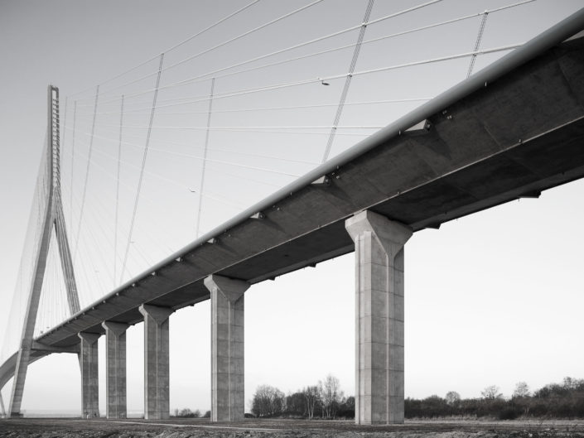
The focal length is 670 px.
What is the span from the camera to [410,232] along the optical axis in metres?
29.8

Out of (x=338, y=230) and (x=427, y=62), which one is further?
(x=338, y=230)

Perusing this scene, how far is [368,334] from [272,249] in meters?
9.75

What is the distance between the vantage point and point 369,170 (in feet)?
84.5

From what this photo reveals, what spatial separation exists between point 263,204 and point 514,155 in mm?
12497

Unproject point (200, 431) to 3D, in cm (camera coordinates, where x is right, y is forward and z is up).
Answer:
(-301, 2200, -702)

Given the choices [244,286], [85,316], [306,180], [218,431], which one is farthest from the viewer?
[85,316]

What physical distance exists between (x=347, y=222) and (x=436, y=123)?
8.06 m

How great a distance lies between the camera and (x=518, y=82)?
1936 cm

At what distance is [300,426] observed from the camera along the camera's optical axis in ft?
78.3

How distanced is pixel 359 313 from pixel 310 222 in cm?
546

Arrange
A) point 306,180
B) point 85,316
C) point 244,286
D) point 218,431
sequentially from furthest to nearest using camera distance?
point 85,316
point 244,286
point 306,180
point 218,431

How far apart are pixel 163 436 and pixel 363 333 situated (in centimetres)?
941

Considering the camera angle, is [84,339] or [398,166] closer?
[398,166]

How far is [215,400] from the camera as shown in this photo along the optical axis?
40.4 metres

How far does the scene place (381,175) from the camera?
84.4 ft

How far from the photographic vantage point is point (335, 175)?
27.0 m

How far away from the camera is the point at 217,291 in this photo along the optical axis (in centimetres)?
4178

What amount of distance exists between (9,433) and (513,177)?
24.8 meters

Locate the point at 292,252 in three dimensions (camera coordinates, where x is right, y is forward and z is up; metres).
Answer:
(0.04, 35.78, -1.78)

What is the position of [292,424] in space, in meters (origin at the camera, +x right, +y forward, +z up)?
(0.00, 27.70, -8.53)

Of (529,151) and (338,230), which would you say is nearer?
(529,151)

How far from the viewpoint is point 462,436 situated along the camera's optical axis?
546 inches
